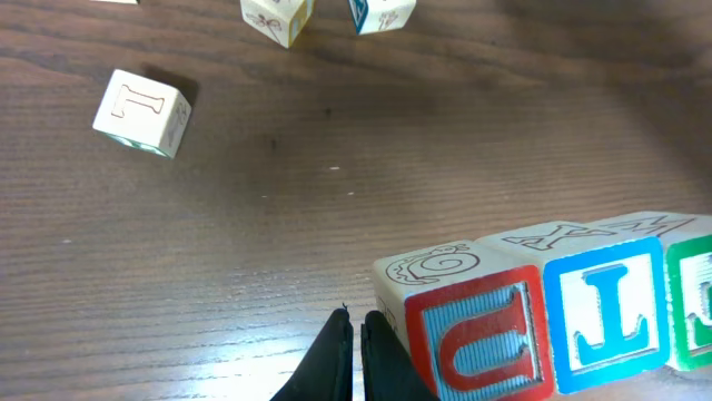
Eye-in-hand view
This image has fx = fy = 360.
camera range to the surface at (338, 370) = 7 centimetres.
the surface at (604, 322) depth (from camera) = 9 centimetres.
the surface at (590, 369) depth estimate = 9 centimetres.
depth at the surface at (175, 93) = 17 centimetres.
the surface at (686, 237)–the surface at (175, 93) distance = 20 centimetres.
